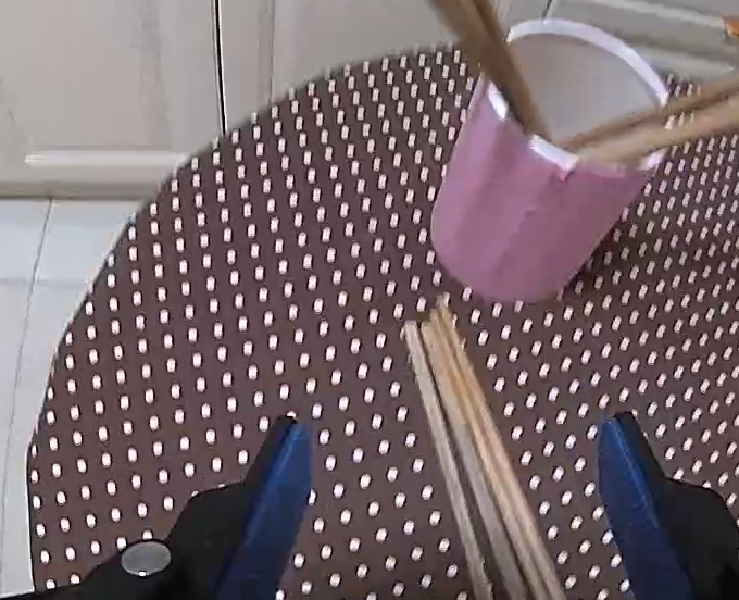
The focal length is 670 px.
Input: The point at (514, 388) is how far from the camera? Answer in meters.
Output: 0.296 meters
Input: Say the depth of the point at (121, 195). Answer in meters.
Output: 1.086 meters
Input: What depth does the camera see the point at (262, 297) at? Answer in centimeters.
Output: 30.6 centimeters
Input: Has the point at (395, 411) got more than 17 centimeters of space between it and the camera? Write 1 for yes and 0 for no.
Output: 1
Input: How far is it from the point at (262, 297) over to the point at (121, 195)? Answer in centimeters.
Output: 88.5 centimeters
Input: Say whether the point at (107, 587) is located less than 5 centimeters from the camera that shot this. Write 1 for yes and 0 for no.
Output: 0
